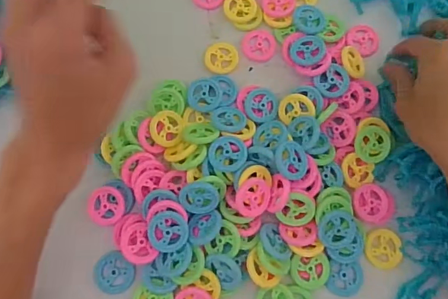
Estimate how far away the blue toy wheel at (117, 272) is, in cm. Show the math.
Endpoints: (114, 250), (114, 295)
Physical span ≈ 3.4 cm
Apparent span = 295 - 250 = 45 px
Focal length ≈ 410 px
Depth = focal length · physical span / apparent span = 410 · 3.4 / 45 = 31.0 cm
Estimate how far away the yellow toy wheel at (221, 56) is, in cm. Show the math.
Endpoints: (203, 58), (239, 58)
Physical span ≈ 3.1 cm
Apparent span = 239 - 203 = 36 px
Depth = focal length · physical span / apparent span = 410 · 3.1 / 36 = 35.3 cm
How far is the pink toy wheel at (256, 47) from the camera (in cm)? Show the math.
Endpoints: (241, 45), (276, 45)
Physical span ≈ 3.2 cm
Apparent span = 276 - 241 = 35 px
Depth = focal length · physical span / apparent span = 410 · 3.2 / 35 = 37.5 cm
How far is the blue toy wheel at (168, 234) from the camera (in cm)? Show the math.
Endpoints: (167, 210), (167, 253)
Physical span ≈ 3.2 cm
Apparent span = 253 - 210 = 43 px
Depth = focal length · physical span / apparent span = 410 · 3.2 / 43 = 30.5 cm
